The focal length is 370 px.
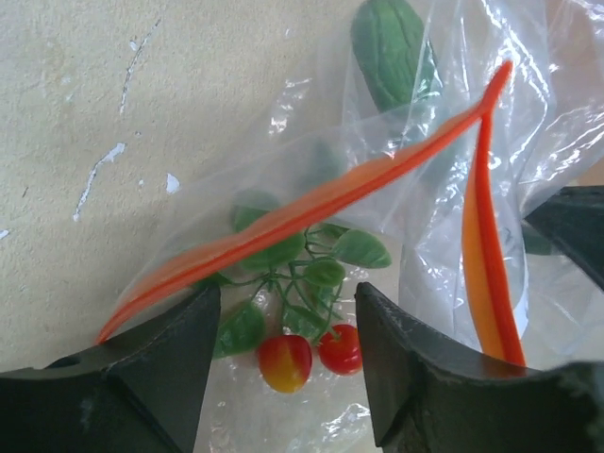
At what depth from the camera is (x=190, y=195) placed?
14.2 centimetres

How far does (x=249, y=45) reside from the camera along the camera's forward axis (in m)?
0.148

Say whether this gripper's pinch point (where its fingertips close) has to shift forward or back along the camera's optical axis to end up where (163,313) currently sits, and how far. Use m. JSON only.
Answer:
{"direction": "back", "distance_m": 0.039}

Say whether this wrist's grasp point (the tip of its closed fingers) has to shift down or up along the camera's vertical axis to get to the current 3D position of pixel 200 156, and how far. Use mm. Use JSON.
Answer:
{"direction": "up", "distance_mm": 53}

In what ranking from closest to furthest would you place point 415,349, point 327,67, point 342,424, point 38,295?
1. point 415,349
2. point 38,295
3. point 327,67
4. point 342,424

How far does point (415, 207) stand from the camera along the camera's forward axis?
0.164 meters

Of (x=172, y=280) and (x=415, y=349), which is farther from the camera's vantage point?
(x=172, y=280)

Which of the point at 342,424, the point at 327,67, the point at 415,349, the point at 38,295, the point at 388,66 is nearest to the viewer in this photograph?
the point at 415,349

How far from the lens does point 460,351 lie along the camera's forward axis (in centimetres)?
8.1

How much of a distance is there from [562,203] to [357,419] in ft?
0.522

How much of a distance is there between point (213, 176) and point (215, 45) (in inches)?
1.97

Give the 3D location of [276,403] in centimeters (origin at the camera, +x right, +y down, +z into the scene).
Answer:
(-1.5, 8.5, 18.0)

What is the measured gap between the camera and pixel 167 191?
137 mm

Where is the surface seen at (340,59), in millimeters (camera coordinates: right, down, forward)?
(16, -81, 174)

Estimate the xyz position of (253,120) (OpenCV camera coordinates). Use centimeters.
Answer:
(-2.2, -4.6, 15.3)

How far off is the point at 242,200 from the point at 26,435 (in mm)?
112

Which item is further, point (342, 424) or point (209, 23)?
point (342, 424)

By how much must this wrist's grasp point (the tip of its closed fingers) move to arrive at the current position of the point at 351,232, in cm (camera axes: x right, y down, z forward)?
(2.9, -2.3, 2.2)

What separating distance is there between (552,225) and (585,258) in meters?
0.017

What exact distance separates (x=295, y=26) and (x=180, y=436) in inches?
6.28

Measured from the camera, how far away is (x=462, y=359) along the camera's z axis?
0.245ft

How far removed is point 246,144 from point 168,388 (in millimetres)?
97

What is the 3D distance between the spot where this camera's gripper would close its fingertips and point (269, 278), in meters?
0.018

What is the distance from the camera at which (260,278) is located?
16.2 centimetres

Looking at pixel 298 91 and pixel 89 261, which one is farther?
pixel 298 91

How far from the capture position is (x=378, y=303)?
118 millimetres

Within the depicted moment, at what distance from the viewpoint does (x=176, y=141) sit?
0.136 meters
